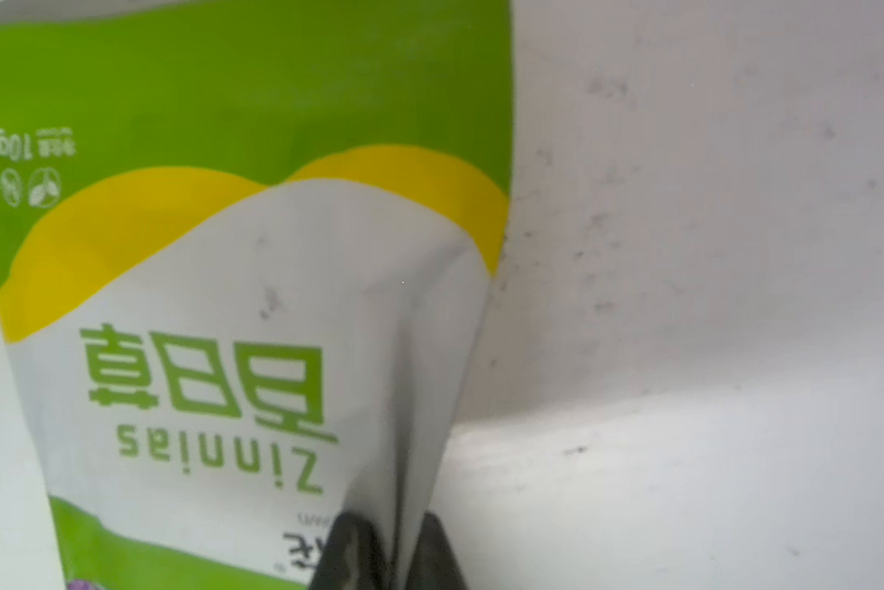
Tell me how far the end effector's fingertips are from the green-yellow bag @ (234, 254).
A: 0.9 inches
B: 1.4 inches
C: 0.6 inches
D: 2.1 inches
D
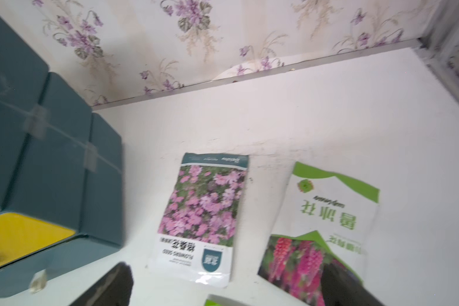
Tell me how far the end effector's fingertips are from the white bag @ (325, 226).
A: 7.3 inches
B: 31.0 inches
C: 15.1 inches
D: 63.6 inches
A
